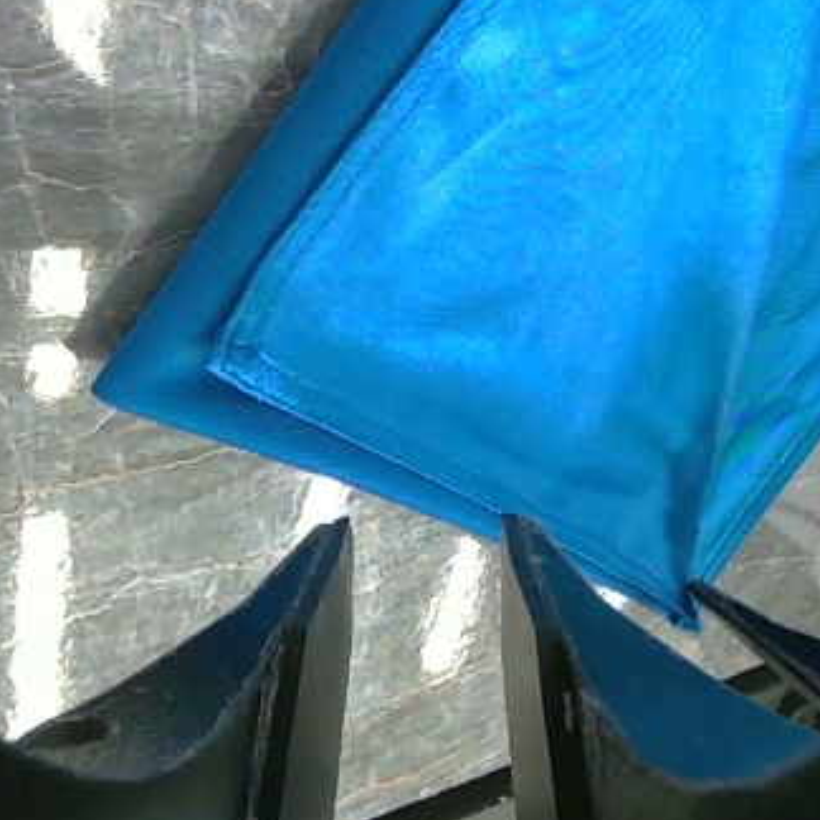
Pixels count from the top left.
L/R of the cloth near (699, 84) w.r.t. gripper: Right
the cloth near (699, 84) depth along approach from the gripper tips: 10.9 centimeters
